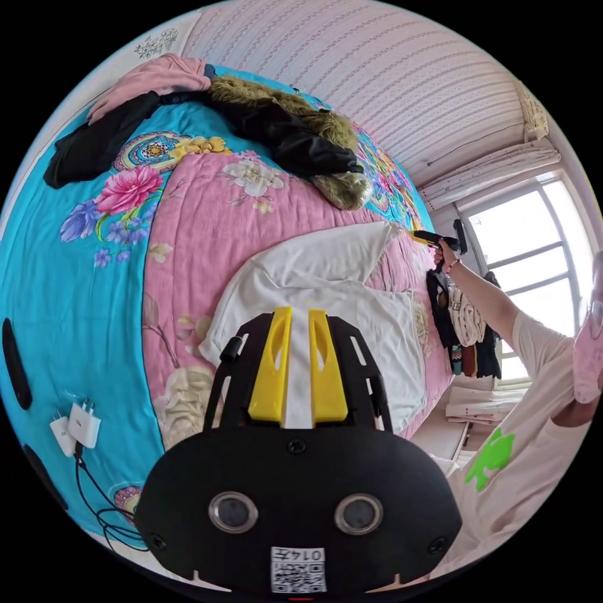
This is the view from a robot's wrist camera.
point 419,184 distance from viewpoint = 161.3 cm.
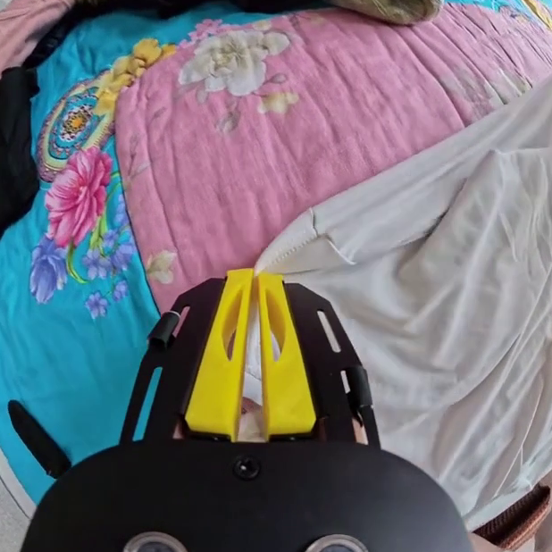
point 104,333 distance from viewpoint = 23.5 cm.
